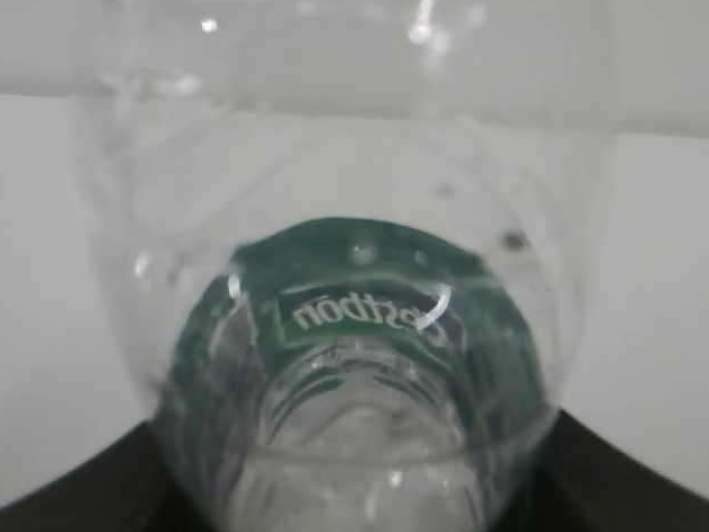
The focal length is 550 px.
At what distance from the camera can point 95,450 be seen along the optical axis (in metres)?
0.187

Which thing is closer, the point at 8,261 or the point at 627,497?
the point at 627,497

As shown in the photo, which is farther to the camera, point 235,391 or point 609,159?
point 609,159

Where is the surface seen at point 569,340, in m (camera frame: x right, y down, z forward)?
(0.083, 0.029, 0.216)

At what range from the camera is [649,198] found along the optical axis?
0.953 ft

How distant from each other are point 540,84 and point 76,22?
32.9 centimetres

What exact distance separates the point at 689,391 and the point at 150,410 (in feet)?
0.612

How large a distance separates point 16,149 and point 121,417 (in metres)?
0.248

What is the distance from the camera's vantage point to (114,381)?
0.209 meters

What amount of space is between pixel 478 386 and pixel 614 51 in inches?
12.45

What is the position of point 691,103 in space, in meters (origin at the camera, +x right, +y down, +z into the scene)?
(0.217, -0.105, 0.354)

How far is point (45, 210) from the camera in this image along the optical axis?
11.87 inches

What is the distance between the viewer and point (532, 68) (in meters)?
0.354

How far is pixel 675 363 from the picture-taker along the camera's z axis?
205 mm

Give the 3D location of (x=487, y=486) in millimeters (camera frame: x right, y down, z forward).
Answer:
(24, 39, 102)

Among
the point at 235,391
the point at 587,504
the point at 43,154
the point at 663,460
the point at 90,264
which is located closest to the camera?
the point at 587,504

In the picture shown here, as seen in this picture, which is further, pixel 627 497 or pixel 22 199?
pixel 22 199

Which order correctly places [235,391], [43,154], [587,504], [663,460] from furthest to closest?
1. [43,154]
2. [663,460]
3. [235,391]
4. [587,504]

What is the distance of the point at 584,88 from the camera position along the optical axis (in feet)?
1.159

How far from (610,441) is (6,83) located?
491mm

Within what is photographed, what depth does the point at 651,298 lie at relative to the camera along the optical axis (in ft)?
0.759

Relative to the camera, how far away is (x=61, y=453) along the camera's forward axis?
0.186 meters

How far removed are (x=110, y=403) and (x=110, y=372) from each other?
0.051 feet
